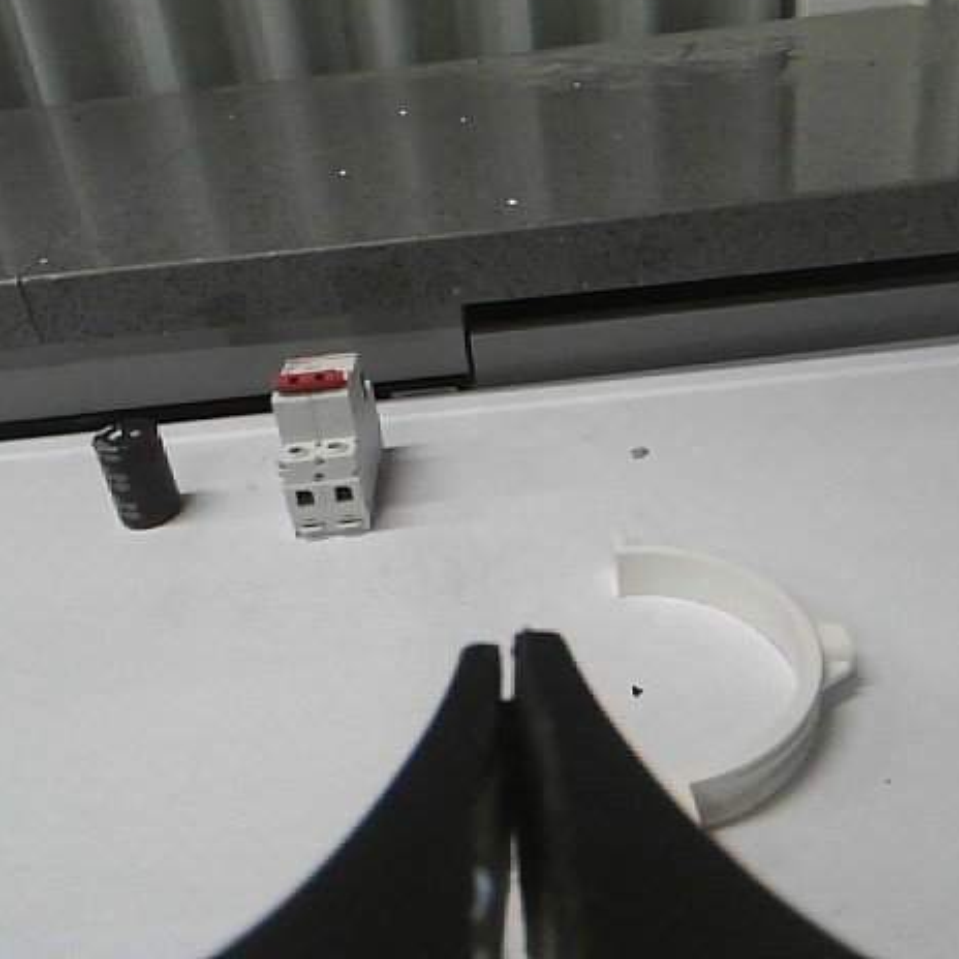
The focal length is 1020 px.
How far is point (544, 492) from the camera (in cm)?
48.7
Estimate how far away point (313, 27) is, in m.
0.997
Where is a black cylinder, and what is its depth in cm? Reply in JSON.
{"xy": [131, 453], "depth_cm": 47.7}
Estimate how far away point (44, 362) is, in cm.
57.7
